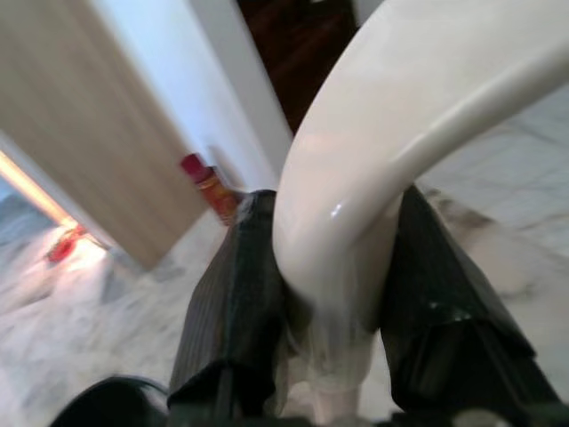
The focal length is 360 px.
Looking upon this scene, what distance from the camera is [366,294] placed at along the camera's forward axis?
0.210 ft

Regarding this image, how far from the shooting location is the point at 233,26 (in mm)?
967

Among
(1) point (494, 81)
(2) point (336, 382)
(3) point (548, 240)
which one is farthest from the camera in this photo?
(3) point (548, 240)

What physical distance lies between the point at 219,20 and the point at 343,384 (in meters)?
1.01

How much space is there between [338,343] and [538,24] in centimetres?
6.8

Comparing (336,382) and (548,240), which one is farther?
(548,240)

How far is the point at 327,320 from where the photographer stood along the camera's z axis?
68 mm

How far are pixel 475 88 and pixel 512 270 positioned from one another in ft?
3.17

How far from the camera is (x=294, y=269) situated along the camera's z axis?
0.201ft

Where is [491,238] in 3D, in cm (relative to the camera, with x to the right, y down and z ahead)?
(53.2, 7.8, 92.8)

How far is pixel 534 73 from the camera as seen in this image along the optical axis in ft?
0.20

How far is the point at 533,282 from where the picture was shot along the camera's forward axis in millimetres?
839

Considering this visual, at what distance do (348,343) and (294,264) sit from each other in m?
0.03

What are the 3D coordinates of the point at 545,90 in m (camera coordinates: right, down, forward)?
(0.047, -0.022, 0.065)

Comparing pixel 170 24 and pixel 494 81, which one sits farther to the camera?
pixel 170 24

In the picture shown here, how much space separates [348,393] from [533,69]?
0.292ft

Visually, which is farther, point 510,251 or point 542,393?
point 510,251

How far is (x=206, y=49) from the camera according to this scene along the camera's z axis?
933 mm

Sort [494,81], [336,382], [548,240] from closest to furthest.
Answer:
[494,81], [336,382], [548,240]

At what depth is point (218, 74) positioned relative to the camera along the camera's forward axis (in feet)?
3.21

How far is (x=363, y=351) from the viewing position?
3.18 inches

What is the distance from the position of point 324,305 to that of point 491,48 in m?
0.05

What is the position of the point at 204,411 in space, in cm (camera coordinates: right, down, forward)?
(-1.6, 3.9, 6.9)
